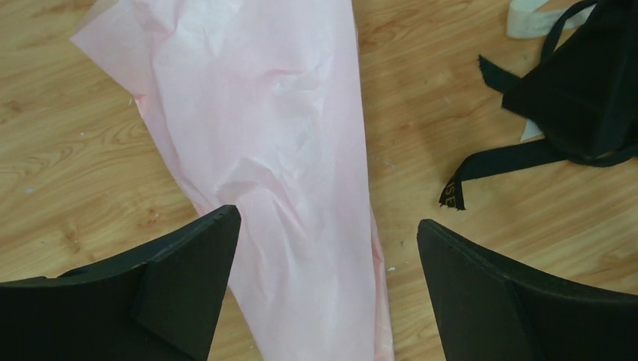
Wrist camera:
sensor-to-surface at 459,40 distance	34 cm
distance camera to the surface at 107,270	8 cm
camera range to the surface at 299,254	27 cm
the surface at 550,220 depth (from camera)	30 cm
